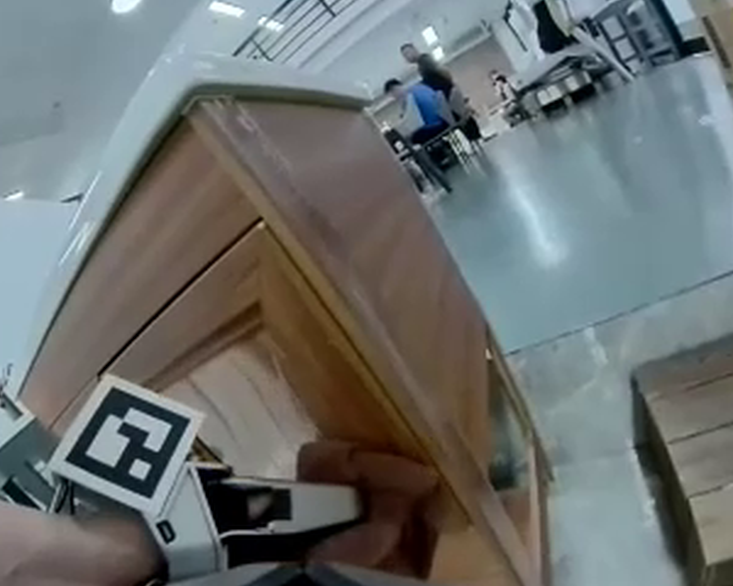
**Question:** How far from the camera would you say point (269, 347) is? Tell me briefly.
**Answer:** From the lens, point (269, 347) is about 245 mm away.

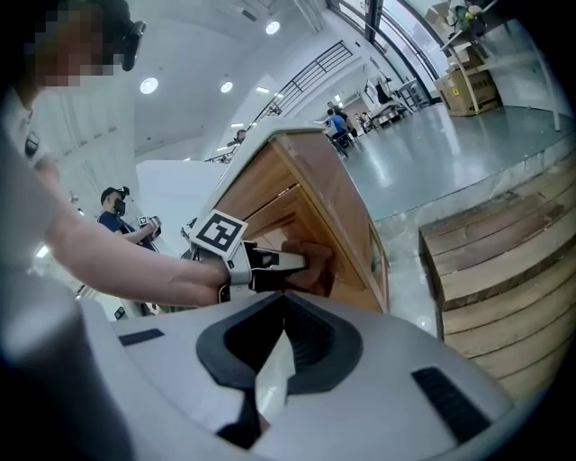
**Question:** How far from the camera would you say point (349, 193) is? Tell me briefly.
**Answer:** From the lens, point (349, 193) is about 366 mm away.

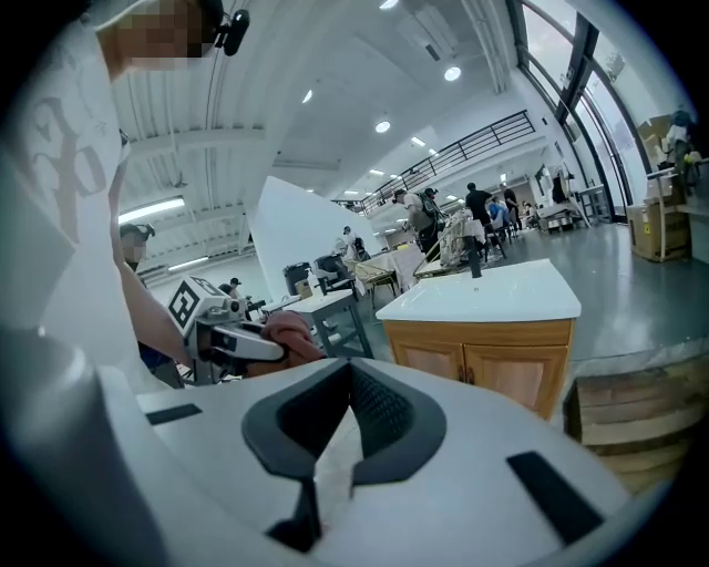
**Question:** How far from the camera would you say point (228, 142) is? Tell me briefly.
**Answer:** From the lens, point (228, 142) is about 1273 mm away.

